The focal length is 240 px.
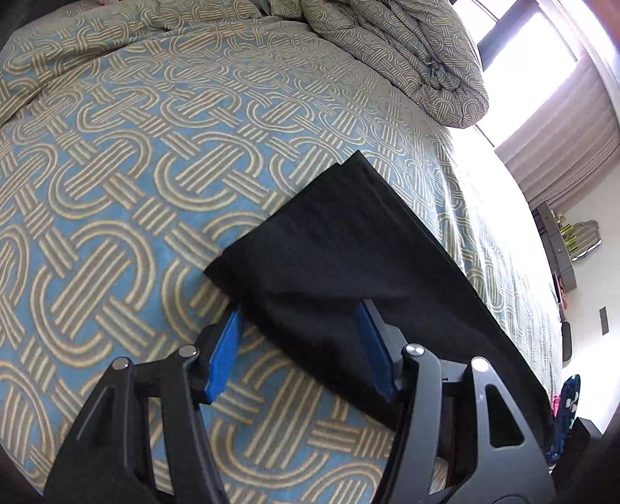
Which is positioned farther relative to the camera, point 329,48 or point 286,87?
point 329,48

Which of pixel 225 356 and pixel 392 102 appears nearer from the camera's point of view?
pixel 225 356

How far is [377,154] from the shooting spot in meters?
0.244

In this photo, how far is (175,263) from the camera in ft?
0.367

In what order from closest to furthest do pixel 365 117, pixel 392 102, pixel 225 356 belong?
pixel 225 356 < pixel 365 117 < pixel 392 102

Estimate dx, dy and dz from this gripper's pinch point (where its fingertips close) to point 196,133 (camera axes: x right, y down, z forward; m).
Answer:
(-0.080, -0.120, 0.024)

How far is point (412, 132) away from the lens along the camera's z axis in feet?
1.138

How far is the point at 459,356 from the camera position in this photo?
0.496ft

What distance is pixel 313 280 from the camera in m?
0.136

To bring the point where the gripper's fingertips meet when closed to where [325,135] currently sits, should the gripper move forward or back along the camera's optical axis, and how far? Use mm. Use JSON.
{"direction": "forward", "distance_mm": 86}

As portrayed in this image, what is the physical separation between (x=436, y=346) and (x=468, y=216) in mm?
245

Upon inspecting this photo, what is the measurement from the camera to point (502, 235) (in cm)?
36.4

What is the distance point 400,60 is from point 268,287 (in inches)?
27.86

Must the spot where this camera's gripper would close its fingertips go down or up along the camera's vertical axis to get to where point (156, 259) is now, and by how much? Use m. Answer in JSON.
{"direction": "up", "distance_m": 0.028}

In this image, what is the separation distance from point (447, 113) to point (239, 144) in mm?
636

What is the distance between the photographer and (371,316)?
0.309 ft

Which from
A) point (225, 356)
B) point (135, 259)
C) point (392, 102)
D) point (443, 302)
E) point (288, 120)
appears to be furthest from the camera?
point (392, 102)

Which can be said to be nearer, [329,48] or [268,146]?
[268,146]

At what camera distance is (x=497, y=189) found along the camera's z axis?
0.543m

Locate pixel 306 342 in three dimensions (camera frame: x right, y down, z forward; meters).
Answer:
(0.003, 0.051, 0.119)

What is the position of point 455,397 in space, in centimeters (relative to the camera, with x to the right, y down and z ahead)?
(5.3, 5.2, 5.6)

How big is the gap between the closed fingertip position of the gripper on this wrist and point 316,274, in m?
0.022

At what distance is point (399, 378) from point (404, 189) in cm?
21.5

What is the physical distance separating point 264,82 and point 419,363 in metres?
0.289

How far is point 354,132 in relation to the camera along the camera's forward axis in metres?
0.247

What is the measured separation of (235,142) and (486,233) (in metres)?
0.398

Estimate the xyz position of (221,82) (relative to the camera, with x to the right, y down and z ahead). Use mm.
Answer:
(-83, -170, 195)
